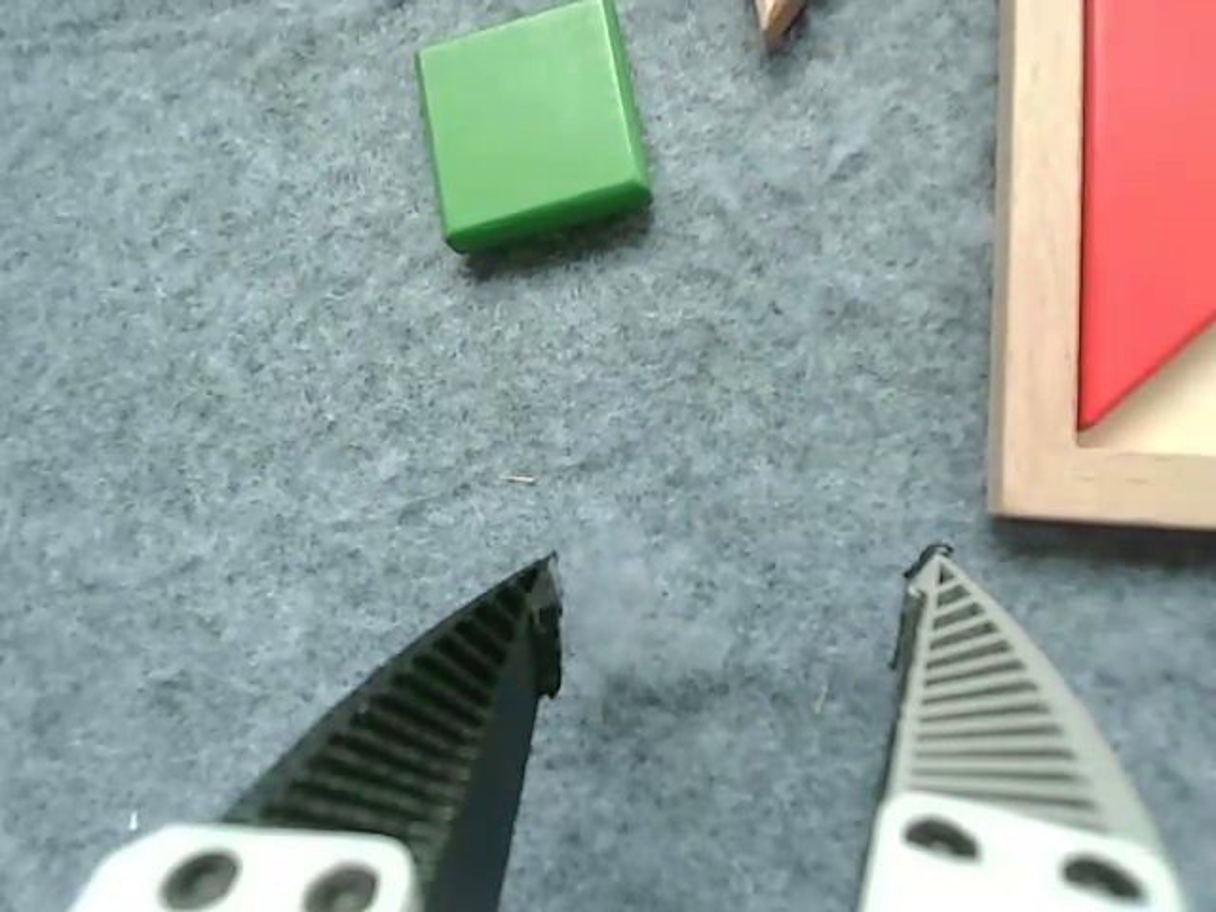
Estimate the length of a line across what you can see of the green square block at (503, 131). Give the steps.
True size ≈ 3.5 cm
Edge pixels: (428, 148), (636, 103)
Size in pixels = √((636 − 428)² + (148 − 103)²) = 213 px
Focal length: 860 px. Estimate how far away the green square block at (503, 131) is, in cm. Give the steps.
Depth = focal length × true size / size in pixels = 860 × 3.5 / 213 = 14.1 cm
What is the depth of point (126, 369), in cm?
16.3
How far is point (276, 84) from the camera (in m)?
0.163
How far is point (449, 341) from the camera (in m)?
0.149
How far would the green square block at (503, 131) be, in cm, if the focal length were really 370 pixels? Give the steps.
Depth = focal length × true size / size in pixels = 370 × 3.5 / 213 = 6.1 cm
